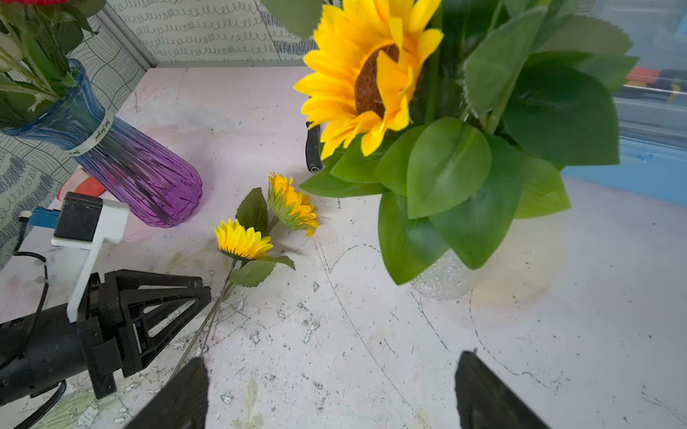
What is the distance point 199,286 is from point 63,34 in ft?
0.867

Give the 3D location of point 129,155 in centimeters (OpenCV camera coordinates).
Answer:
(-27.0, -7.0, 36.5)

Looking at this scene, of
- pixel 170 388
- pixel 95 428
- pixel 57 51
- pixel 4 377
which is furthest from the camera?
pixel 95 428

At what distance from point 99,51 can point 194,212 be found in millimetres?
497

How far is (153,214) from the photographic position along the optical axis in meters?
0.424

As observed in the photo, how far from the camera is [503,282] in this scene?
328 mm

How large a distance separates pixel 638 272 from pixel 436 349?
200 mm

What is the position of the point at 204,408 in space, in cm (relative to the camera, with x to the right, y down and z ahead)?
(-4.3, 5.6, 9.5)

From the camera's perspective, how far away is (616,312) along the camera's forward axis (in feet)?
0.972

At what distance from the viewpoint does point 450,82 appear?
15.1 centimetres

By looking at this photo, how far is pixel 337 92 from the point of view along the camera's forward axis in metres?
0.148

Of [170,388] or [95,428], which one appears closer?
[170,388]

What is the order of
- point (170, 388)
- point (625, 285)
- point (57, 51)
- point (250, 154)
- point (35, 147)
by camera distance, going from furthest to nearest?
point (35, 147), point (250, 154), point (625, 285), point (57, 51), point (170, 388)

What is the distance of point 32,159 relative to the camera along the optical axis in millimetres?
569

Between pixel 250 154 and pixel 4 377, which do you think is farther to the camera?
pixel 250 154

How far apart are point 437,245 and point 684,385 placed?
0.910 feet

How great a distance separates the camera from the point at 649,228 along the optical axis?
0.319 meters

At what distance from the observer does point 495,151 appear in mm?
136

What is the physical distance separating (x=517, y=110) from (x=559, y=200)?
1.95 inches

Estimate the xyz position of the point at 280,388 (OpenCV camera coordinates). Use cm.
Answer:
(-6.9, 17.2, 33.2)

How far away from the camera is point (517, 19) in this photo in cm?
9.0

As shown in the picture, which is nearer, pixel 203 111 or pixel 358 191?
pixel 358 191

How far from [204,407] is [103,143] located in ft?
1.201
